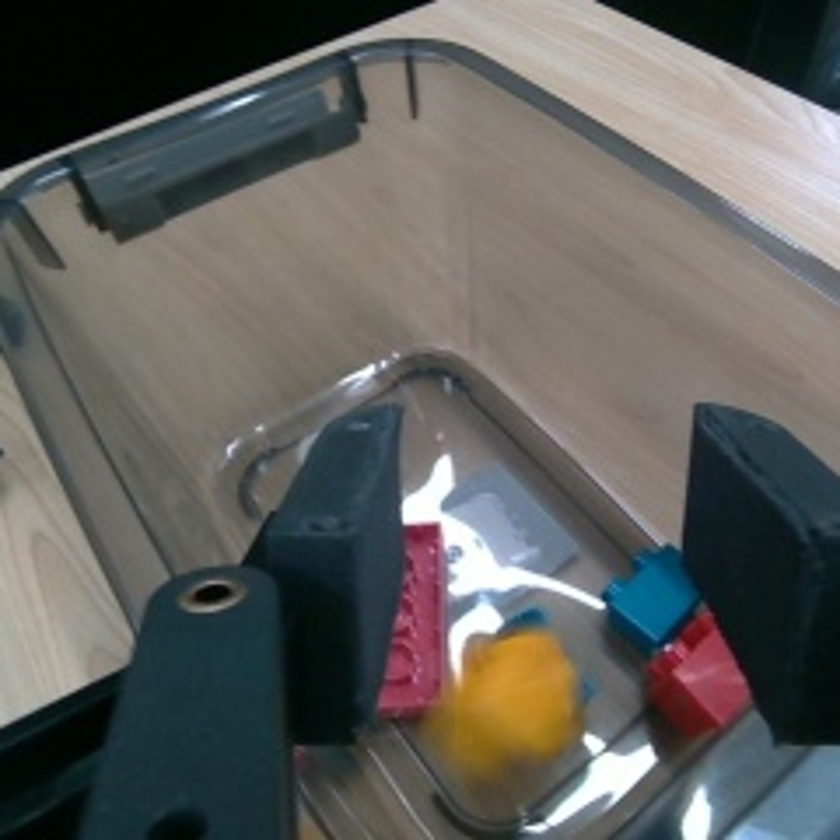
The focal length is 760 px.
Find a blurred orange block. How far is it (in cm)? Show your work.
Position in the image: (509, 694)
Opposite edges: (433, 747), (571, 664)
Apparent size = sqrt((571 - 433)^2 + (747 - 664)^2) = 161 px
Actual size ≈ 5.0 cm
Distance = focal length * actual size / apparent size = 760 * 5.0 / 161 = 23.6 cm
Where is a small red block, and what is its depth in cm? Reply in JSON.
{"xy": [698, 673], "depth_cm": 21.3}
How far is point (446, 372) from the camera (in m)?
0.33
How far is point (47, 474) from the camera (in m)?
0.31
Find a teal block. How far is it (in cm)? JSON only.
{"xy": [649, 593], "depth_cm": 24.6}
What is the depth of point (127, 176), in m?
0.23
